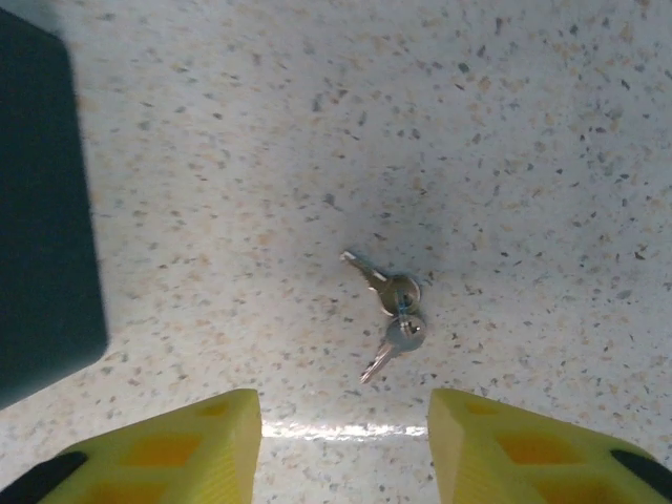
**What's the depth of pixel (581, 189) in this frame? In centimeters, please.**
12.7 cm

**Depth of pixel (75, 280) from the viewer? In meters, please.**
0.143 m

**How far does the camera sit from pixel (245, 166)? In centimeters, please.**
14.2 cm

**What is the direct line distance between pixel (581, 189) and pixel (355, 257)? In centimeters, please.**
7.4 cm

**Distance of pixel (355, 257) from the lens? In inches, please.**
5.5 in

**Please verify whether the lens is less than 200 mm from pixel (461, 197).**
Yes

